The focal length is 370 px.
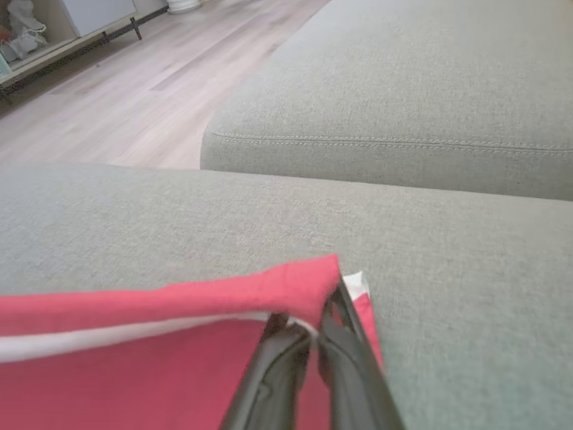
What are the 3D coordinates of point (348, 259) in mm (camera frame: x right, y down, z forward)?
(40, 29, 231)

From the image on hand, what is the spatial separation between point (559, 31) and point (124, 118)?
1.526 m

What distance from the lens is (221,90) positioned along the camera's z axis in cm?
164.1

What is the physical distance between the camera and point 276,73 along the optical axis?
1.910 feet

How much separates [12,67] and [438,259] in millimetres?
2447

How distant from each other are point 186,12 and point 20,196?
3.255m

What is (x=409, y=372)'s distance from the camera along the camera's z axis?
0.533ft

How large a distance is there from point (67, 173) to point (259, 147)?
231mm

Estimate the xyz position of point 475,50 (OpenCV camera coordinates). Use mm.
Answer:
(256, -222, 497)

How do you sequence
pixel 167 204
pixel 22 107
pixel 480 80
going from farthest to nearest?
pixel 22 107 > pixel 480 80 > pixel 167 204

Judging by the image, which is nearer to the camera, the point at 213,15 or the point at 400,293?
the point at 400,293

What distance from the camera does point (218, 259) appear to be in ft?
0.839

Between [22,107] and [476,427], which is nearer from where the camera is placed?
[476,427]

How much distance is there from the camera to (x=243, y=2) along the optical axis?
10.017ft

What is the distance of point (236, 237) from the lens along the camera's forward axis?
27.3cm

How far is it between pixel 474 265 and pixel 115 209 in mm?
305

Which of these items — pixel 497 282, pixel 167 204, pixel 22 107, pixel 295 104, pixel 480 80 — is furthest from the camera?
pixel 22 107

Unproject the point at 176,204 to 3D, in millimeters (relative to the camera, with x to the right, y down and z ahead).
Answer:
(-98, -9, 337)

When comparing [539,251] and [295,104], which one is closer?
[539,251]

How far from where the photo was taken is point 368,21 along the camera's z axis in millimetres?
669

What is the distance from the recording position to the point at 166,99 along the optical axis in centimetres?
167.5

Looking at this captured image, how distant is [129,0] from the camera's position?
2.541m

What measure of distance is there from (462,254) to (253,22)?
2.578 meters
